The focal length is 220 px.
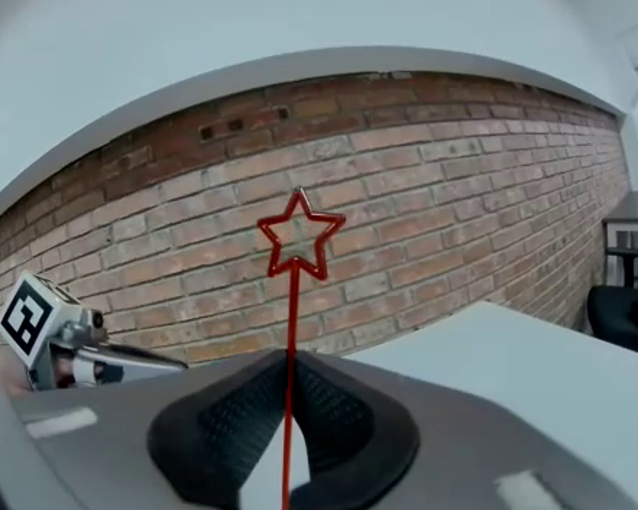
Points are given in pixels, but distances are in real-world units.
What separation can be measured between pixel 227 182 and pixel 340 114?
0.326 metres

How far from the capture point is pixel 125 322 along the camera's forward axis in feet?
1.450

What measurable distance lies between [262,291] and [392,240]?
13.30 inches

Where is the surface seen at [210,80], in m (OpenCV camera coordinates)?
(-0.209, -0.353, 0.329)

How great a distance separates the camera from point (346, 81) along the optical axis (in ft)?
1.579

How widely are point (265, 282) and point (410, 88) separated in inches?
25.94

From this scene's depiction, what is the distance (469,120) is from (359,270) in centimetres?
58.2

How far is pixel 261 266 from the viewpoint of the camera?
1.605 ft

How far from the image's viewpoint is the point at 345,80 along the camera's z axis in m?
0.480

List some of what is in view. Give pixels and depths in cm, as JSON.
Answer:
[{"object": "stick", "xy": [290, 372], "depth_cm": 10.2}]

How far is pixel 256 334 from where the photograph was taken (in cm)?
50.0

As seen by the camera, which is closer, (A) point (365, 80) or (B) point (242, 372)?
(B) point (242, 372)

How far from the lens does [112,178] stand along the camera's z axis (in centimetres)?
40.5

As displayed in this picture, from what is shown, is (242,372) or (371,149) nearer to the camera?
(242,372)

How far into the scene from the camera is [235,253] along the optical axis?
47.7 cm

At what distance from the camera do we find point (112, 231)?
41.9 centimetres

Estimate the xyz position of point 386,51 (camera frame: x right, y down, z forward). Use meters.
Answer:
(0.166, -0.448, 0.371)

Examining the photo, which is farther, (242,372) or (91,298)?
(91,298)
